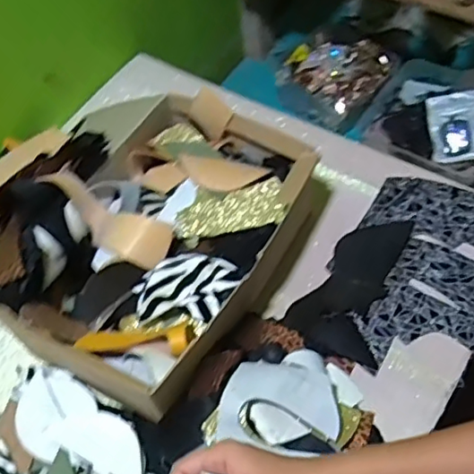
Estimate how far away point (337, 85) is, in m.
0.915
